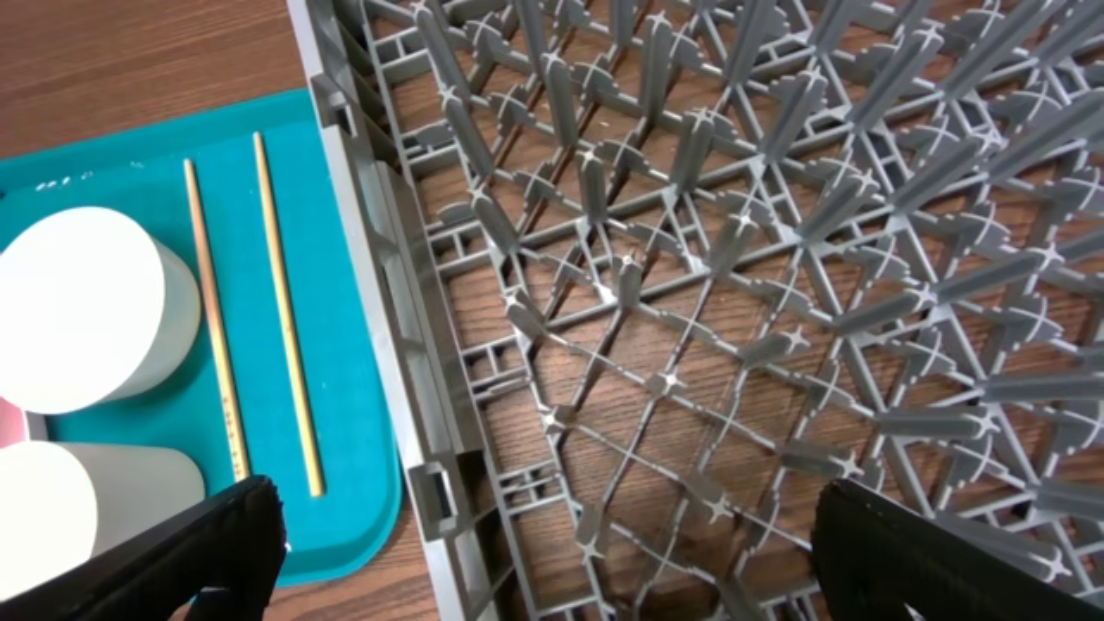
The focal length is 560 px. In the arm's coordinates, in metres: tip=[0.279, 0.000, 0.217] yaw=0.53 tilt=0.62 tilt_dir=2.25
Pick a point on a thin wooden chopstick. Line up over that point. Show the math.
Thin wooden chopstick: pixel (304, 421)
Where the gripper would land: (589, 445)
Offset right in the image ≈ -0.169 m
Offset up in the image ≈ 0.011 m
Image right, in the arm's axes = (cos(yaw), sin(yaw)) = (cos(0.53), sin(0.53)) = (0.863, 0.506)
Image up, in the arm's axes = (-sin(yaw), cos(yaw)) = (-0.506, 0.863)
Move = offset right · image right + offset up · image up = -0.169 · (0.863, 0.506) + 0.011 · (-0.506, 0.863) = (-0.151, -0.076) m
Goal = tip + move = (0.279, 0.000) + (-0.151, -0.076) = (0.128, -0.076) m
Distance to move = √((-0.151)² + (-0.076)²) = 0.169 m
Already lined up (within 0.02 m)? 0.169 ≥ 0.02, so no
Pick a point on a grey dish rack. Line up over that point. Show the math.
Grey dish rack: pixel (934, 121)
Where the gripper would land: (589, 445)
Offset right in the image ≈ 0.192 m
Offset up in the image ≈ 0.176 m
Image right, in the arm's axes = (cos(yaw), sin(yaw)) = (cos(0.53), sin(0.53)) = (0.863, 0.506)
Image up, in the arm's axes = (-sin(yaw), cos(yaw)) = (-0.506, 0.863)
Move = offset right · image right + offset up · image up = 0.192 · (0.863, 0.506) + 0.176 · (-0.506, 0.863) = (0.077, 0.249) m
Goal = tip + move = (0.279, 0.000) + (0.077, 0.249) = (0.356, 0.249) m
Distance to move = √(0.077² + 0.249²) = 0.261 m
Already lined up (within 0.02 m)? 0.261 ≥ 0.02, so no
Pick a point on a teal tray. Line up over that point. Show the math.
Teal tray: pixel (116, 171)
Where the gripper would land: (589, 445)
Offset right in the image ≈ -0.329 m
Offset up in the image ≈ 0.181 m
Image right, in the arm's axes = (cos(yaw), sin(yaw)) = (cos(0.53), sin(0.53)) = (0.863, 0.506)
Image up, in the arm's axes = (-sin(yaw), cos(yaw)) = (-0.506, 0.863)
Move = offset right · image right + offset up · image up = -0.329 · (0.863, 0.506) + 0.181 · (-0.506, 0.863) = (-0.376, -0.010) m
Goal = tip + move = (0.279, 0.000) + (-0.376, -0.010) = (-0.097, -0.010) m
Distance to move = √((-0.376)² + (-0.010)²) = 0.376 m
Already lined up (within 0.02 m)? 0.376 ≥ 0.02, so no
